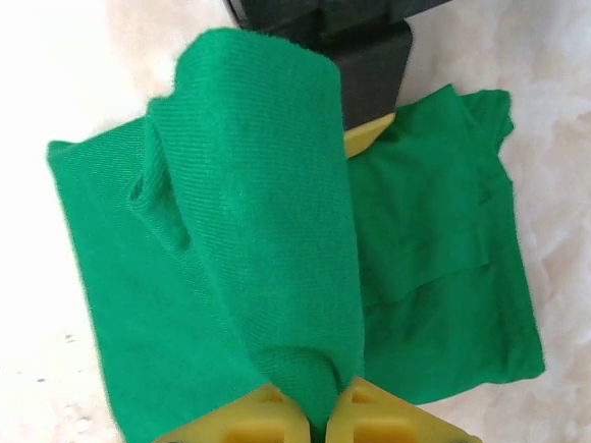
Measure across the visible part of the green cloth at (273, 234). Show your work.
Actual span ≈ 23.9 cm
Endpoints: (78, 260), (512, 204)
Span in pixels = sqrt((512 - 78)^2 + (260 - 204)^2) = 438 px
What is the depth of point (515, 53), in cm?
23.4
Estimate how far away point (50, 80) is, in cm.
18.3
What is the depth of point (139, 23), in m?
0.187
